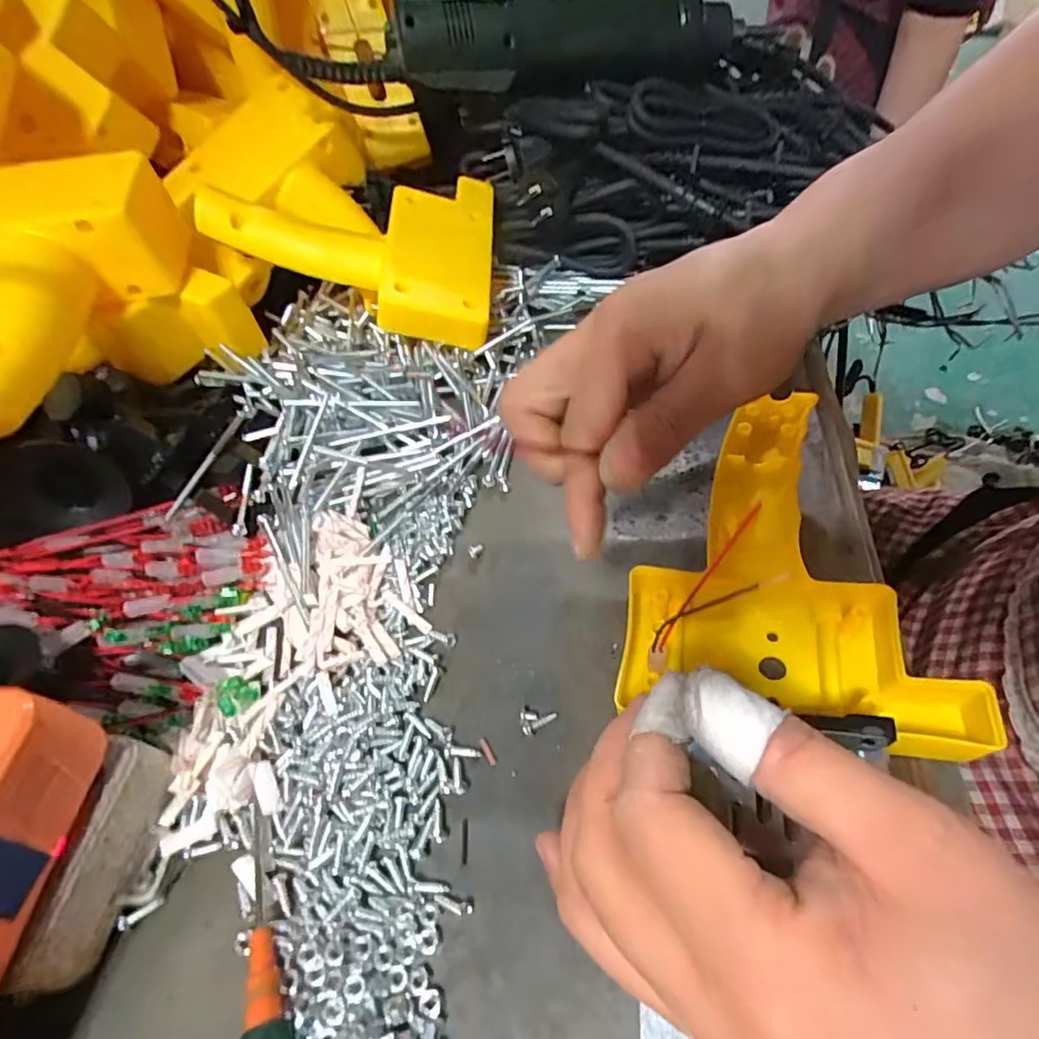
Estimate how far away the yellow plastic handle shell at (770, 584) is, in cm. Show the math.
Edge pixels: (614, 704), (999, 704)
Actual size ≈ 15.9 cm
Size in the image = 999 − 614 = 385 px
Focal length ≈ 570 px
Depth = focal length × actual size / size in the image = 570 × 15.9 / 385 = 23.5 cm
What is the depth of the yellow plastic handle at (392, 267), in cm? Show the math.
Edge pixels: (196, 228), (493, 241)
Actual size ≈ 17.8 cm
Size in the image = √((493 − 196)² + (241 − 228)²) = 297 px
Depth = focal length × actual size / size in the image = 570 × 17.8 / 297 = 34.2 cm
